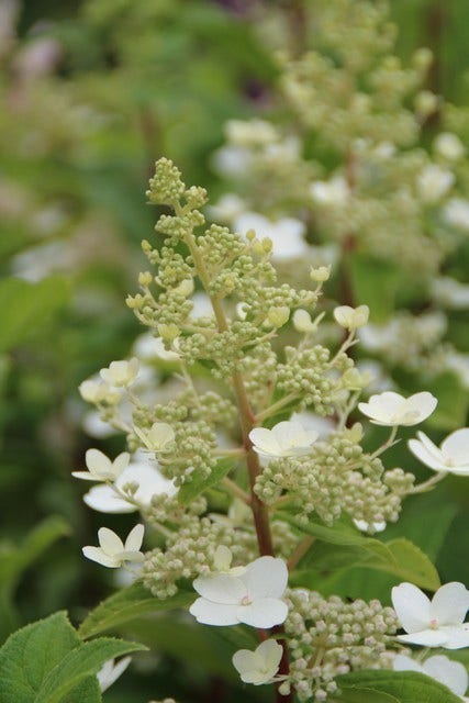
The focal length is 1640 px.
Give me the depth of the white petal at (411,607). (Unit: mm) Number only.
469
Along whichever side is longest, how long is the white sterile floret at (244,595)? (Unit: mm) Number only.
28
